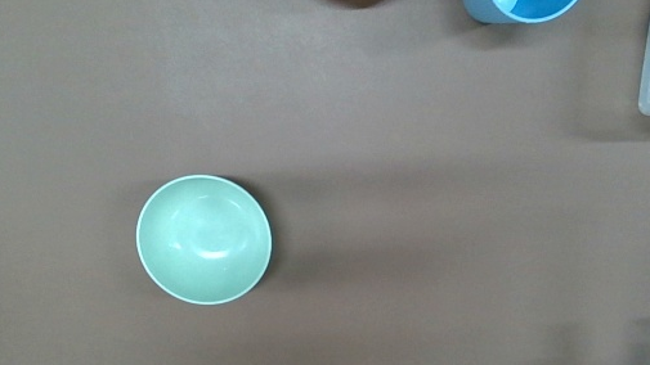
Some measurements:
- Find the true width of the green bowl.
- 0.134 metres
